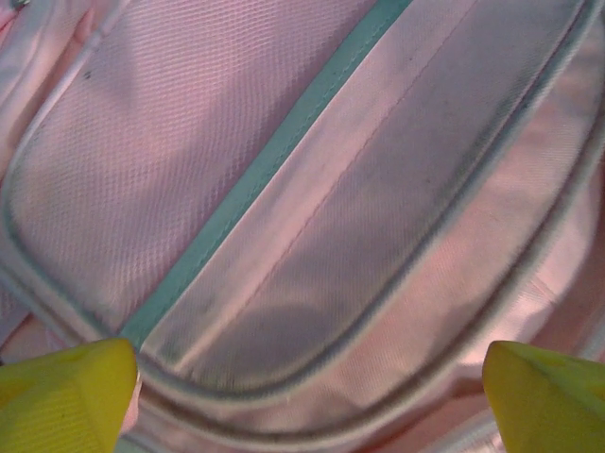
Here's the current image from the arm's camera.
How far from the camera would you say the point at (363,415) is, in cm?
Approximately 12.4cm.

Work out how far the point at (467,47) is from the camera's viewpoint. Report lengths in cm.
12.4cm.

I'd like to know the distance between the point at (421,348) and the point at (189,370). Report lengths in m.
approx 0.074m

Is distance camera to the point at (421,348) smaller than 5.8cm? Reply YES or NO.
NO

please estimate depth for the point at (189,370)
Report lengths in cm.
The point at (189,370) sits about 11.0cm away.

